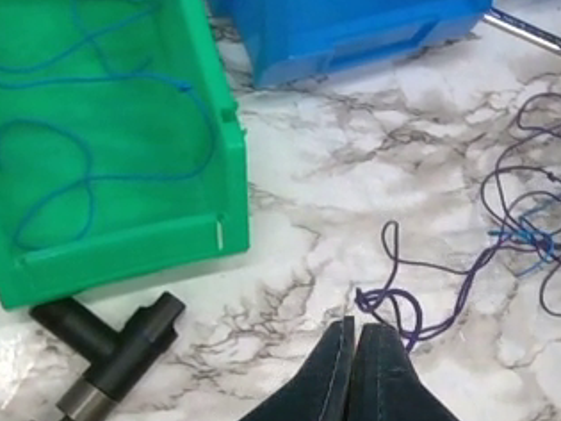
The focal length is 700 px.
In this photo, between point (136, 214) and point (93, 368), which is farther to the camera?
point (136, 214)

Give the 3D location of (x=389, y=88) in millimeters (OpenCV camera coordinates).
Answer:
(72, -80, 458)

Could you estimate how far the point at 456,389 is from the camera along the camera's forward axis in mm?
410

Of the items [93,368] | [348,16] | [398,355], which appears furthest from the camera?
[348,16]

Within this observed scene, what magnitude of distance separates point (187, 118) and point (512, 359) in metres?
0.246

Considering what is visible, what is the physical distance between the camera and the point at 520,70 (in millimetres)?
487

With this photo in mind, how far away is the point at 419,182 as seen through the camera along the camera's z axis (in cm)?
44.4

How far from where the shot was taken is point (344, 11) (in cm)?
46.2

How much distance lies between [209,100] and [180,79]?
62 millimetres

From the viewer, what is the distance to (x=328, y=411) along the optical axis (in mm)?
92

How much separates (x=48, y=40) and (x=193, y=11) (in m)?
0.103

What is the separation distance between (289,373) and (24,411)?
0.440 feet

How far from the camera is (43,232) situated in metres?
0.383

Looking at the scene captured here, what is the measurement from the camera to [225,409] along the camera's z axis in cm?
38.0

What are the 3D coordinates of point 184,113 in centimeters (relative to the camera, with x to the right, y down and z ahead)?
(-5.3, -5.5, 41.4)

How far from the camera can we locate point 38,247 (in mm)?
380

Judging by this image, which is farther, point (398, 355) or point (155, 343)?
point (155, 343)

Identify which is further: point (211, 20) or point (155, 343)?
point (211, 20)

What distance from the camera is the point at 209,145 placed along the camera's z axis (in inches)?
14.55

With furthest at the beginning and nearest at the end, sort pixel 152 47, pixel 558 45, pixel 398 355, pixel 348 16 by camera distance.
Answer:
pixel 558 45, pixel 348 16, pixel 152 47, pixel 398 355

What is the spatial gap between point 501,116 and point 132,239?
0.267 m

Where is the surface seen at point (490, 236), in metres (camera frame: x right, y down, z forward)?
(0.138, 0.017, 0.445)

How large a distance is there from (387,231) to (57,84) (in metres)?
0.203
